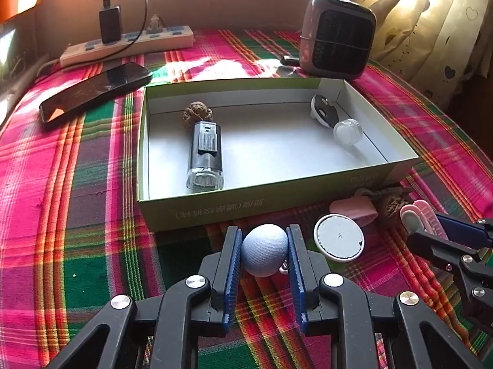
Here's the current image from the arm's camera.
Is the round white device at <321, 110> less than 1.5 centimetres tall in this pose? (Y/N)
N
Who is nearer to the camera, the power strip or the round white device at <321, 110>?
The round white device
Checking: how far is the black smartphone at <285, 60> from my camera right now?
About 39.2 centimetres
